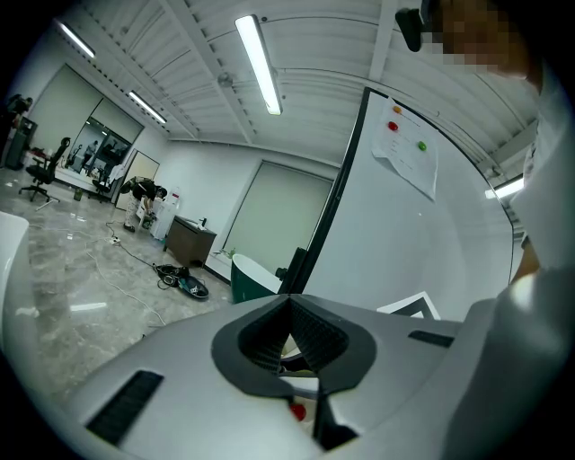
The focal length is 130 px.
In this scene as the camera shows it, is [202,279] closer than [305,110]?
No

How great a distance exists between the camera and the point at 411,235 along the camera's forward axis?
9.18 inches

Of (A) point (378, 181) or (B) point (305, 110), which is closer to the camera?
(A) point (378, 181)

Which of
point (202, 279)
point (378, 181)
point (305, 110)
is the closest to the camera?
point (378, 181)

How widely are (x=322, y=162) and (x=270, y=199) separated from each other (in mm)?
1207

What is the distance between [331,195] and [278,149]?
8.915 ft

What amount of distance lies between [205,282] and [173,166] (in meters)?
3.495

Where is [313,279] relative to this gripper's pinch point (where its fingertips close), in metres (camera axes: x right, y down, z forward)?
(0.039, 0.040, 0.129)

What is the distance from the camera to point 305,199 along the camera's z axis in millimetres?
2458

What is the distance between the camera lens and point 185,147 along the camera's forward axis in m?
3.099

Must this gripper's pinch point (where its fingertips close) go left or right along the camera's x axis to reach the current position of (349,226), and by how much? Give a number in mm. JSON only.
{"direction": "right", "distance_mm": 111}

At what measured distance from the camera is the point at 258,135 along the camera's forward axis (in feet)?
8.153

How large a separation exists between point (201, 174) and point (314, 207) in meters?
2.766

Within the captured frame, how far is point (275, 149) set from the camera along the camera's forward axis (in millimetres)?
2499

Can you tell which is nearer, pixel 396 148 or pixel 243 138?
pixel 396 148

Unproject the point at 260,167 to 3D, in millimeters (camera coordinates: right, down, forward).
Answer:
(-567, -1317, 2710)

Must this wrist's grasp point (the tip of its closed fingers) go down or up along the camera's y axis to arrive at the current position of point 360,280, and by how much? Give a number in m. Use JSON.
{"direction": "down", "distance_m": 0.045}

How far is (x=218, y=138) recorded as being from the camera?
278.2 cm

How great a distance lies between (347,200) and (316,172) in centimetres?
247.7

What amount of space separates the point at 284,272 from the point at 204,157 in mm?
3911

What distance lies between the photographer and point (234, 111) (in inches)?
69.15

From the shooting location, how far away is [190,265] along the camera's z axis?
2.123 meters

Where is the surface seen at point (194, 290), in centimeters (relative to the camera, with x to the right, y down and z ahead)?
(-124.9, 82.5, 151.9)

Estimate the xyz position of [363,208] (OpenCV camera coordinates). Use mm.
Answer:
(151, -41, 248)

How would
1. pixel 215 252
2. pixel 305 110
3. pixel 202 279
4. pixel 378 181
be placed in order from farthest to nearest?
pixel 215 252
pixel 202 279
pixel 305 110
pixel 378 181

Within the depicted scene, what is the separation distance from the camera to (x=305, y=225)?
2387 millimetres

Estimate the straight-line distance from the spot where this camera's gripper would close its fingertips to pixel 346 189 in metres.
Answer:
0.226
